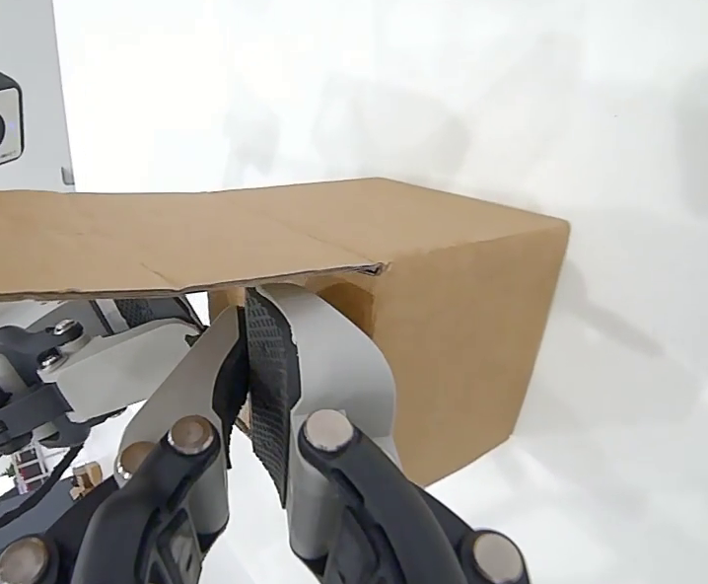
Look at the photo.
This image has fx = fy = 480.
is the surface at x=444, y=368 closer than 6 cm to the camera no
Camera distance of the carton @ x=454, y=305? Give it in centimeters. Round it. The depth is 12 cm.
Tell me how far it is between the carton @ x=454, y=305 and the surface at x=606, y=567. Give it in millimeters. ~113 mm
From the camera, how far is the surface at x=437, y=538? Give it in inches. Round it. 3 in.
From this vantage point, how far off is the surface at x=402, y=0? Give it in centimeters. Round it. That's 18 cm.
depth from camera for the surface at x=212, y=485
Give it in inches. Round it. 3 in, roughly.
